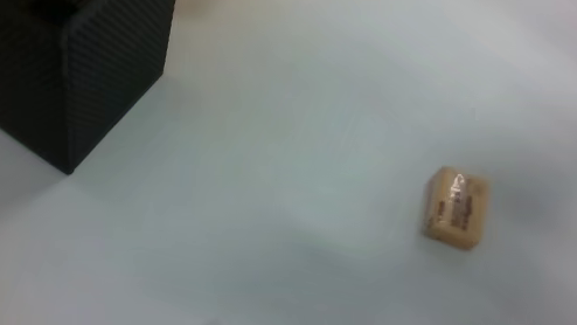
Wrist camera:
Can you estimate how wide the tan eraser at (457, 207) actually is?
The width across the tan eraser at (457, 207) works out to 26 mm.
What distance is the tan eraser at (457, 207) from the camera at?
The tan eraser at (457, 207) has a depth from the camera of 320 mm.
